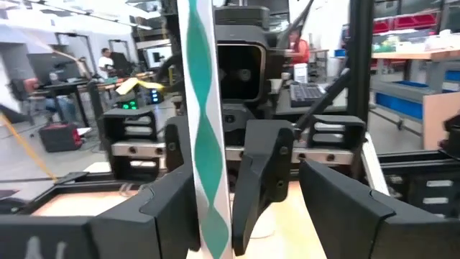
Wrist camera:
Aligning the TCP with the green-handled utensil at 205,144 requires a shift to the left.
